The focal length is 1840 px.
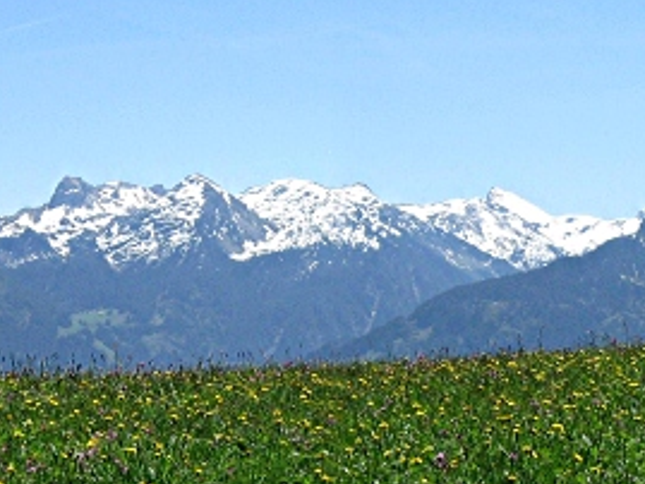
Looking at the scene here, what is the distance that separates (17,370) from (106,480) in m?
9.75

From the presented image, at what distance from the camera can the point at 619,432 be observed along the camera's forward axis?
52.9 ft

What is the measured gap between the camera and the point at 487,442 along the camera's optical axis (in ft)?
52.7

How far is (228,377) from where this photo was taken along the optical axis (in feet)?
74.1

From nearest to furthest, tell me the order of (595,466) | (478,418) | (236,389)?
(595,466) < (478,418) < (236,389)

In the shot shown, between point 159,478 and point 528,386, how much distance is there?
6.14 m

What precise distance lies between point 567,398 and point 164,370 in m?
6.90

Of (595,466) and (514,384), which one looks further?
(514,384)

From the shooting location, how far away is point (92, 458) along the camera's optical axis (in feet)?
53.0

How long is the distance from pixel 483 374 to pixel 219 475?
702 centimetres

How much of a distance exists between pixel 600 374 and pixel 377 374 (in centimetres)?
300

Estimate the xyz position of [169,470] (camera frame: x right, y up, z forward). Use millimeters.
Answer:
(-1226, -1872, 15490)

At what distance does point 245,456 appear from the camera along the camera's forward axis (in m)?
16.3

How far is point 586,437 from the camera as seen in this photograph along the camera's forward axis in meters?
16.0

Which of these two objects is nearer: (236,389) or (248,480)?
(248,480)

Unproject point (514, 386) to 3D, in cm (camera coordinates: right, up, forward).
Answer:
(210, -161, 2030)

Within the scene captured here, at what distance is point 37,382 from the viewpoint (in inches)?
905

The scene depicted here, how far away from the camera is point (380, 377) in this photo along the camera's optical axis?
72.7ft

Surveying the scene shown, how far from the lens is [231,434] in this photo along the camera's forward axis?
1742 centimetres

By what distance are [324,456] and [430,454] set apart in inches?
34.8

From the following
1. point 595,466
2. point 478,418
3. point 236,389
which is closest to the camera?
point 595,466

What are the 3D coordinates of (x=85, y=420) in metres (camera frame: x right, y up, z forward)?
(-2.33, -1.79, 19.11)
